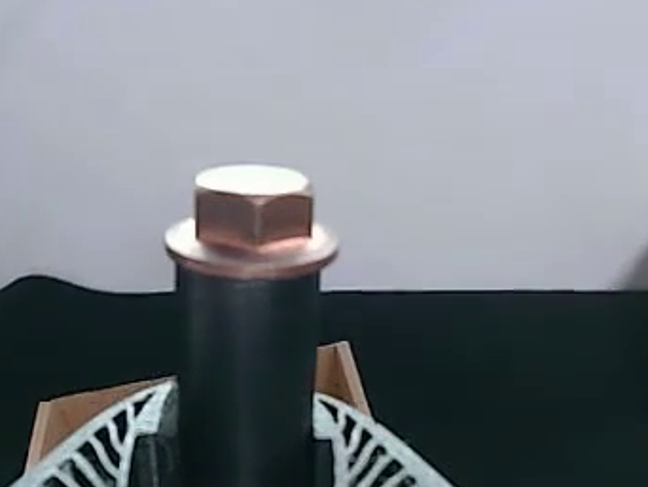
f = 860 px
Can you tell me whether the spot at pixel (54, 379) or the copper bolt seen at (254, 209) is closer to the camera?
copper bolt seen at (254, 209)

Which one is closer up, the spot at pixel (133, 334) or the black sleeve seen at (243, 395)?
black sleeve seen at (243, 395)

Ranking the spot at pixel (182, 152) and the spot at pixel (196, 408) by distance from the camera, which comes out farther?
spot at pixel (182, 152)

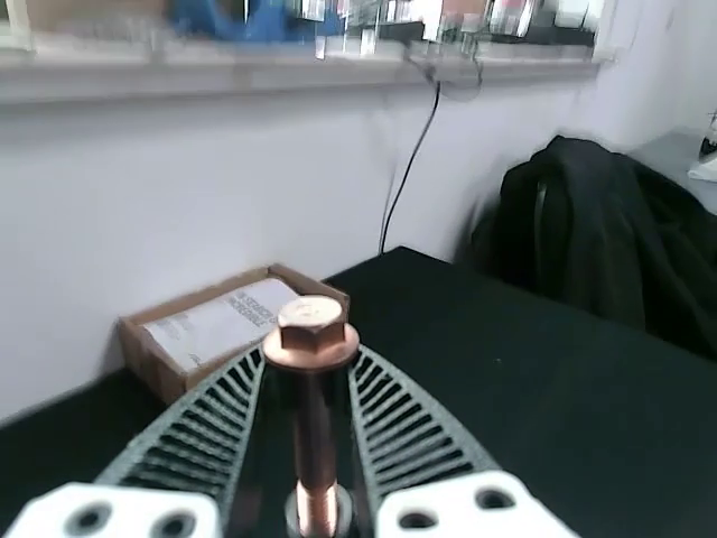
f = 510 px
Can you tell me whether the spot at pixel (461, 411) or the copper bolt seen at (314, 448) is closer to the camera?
copper bolt seen at (314, 448)

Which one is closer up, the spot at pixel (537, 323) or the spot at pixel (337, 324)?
spot at pixel (337, 324)

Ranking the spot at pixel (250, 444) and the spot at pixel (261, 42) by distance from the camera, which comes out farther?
spot at pixel (261, 42)

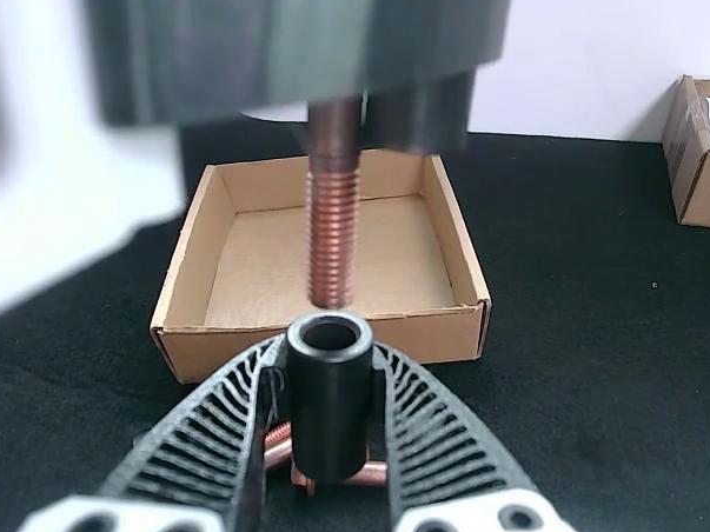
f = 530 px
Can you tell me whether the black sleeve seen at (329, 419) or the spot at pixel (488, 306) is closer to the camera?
black sleeve seen at (329, 419)

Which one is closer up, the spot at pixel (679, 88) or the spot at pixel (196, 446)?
spot at pixel (196, 446)

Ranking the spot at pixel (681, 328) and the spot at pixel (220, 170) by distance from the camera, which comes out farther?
spot at pixel (220, 170)

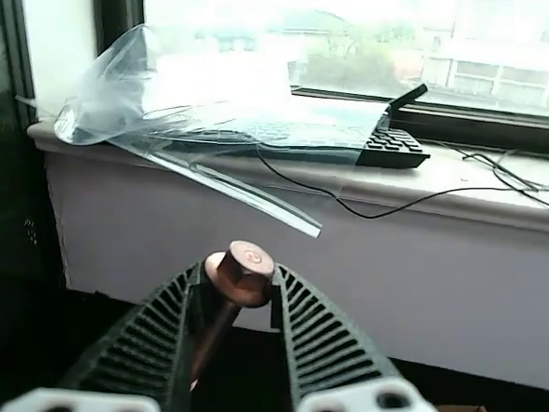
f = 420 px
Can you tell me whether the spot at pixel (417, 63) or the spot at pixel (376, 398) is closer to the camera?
spot at pixel (376, 398)

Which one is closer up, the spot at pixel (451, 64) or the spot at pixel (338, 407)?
spot at pixel (338, 407)

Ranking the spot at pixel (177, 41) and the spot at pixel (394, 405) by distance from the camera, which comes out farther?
spot at pixel (177, 41)

